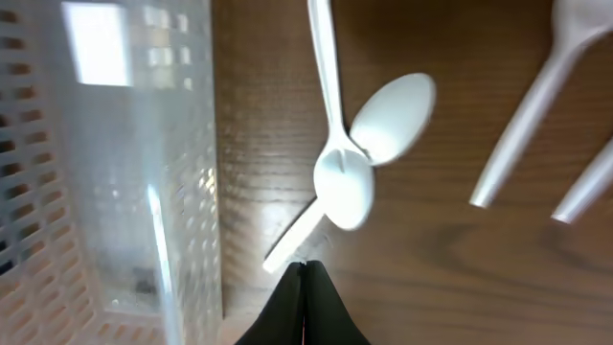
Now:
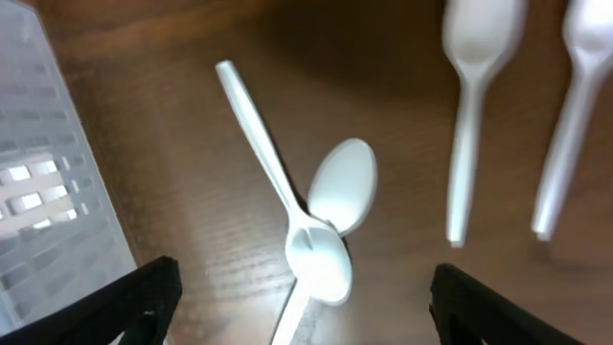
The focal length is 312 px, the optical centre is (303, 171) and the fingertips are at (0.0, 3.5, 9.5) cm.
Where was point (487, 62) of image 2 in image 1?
[598, 28]
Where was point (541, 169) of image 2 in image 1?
[590, 161]
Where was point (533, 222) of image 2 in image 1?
[556, 210]
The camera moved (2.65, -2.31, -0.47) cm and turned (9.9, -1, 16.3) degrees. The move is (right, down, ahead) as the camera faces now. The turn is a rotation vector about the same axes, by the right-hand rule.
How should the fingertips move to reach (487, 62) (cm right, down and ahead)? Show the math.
Match in image 1: (598, 28)
Lens distortion: small
Without the rotation = (598, 28) rotated by (-9.9, 1, -16.3) degrees = (542, 16)
Shift in x = 542 - 487 = 55 px
Pixels from centre = 542 - 303 = 239 px
Depth = (focal length · move right - pixels from centre · move ahead) / shift = (312 · 2.65 - 239 · (-0.47)) / 55 = (826.8 - (-112.33)) / 55 = 939.13 / 55 = 17.1 cm
Right of the camera = (x - centre x) · depth / focal length = (487 - 303) · 17.1 / 312 = 10.1 cm
Down from the camera = (y - centre y) · depth / focal length = (62 - 171) · 17.1 / 312 = -6.0 cm
From the fingertips = (right, down, depth) - fingertips = (10.1, -6.0, 17.1) - (0.0, 3.5, 9.5) = (10.1, -9.5, 7.6) cm
Between the fingers? no
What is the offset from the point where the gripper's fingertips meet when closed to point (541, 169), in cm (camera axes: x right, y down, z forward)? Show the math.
Match in image 1: (590, 161)
Lens distortion: small
Without the rotation = (590, 161) rotated by (-9.9, 1, -16.3) degrees = (589, 133)
Shift in x = 589 - 541 = 48 px
Pixels from centre = 589 - 303 = 286 px
Depth = (focal length · move right - pixels from centre · move ahead) / shift = (312 · 2.65 - 286 · (-0.47)) / 48 = (826.8 - (-134.42)) / 48 = 961.22 / 48 = 20.0 cm
Right of the camera ≈ 15.5 cm
Down from the camera ≈ -0.1 cm
From the fingertips = (right, down, depth) - fingertips = (15.5, -0.1, 20.0) - (0.0, 3.5, 9.5) = (15.5, -3.6, 10.5) cm
Between the fingers? no
